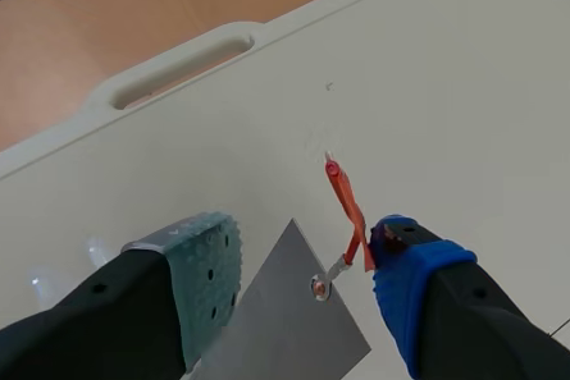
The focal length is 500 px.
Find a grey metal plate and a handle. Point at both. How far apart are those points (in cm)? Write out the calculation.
Grey metal plate: pixel (286, 348), depth ≈ 15.1 cm
Handle: pixel (232, 39), depth ≈ 35.2 cm
Offset across the image ≈ 17.9 cm
Depth offset = 35.2 - 15.1 = 20.1 cm
Distance = √(offset across the image² + depth offset²) = √(17.9² + 20.1²) = 26.9 cm
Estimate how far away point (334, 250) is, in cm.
27.7
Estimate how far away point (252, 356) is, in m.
0.164
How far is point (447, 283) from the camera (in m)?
0.082
